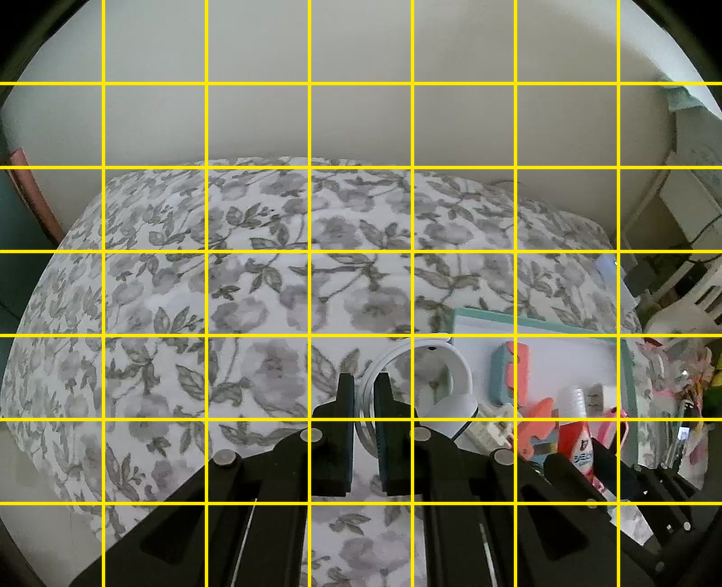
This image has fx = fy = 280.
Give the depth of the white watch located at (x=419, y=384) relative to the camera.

26.6 cm

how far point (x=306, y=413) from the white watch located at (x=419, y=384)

11.5 cm

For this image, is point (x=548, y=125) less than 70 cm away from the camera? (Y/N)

Y

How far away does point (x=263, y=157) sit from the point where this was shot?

48.3 cm

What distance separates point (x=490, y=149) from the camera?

41.2 cm

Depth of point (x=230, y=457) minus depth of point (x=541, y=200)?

-38.0 cm

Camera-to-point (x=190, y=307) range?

29.8 cm

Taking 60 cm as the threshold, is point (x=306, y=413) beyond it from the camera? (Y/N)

N

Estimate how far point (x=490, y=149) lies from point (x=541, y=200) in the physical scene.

15.2 cm

